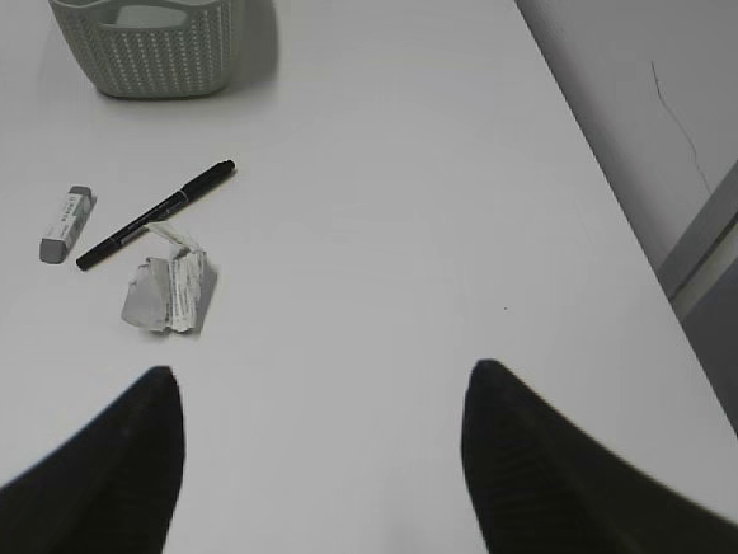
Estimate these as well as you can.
- Relative to the gripper, how far over to the left or right is the pen holder at pixel (144,50)? Reply in plain English.
- 5 inches left, approximately.
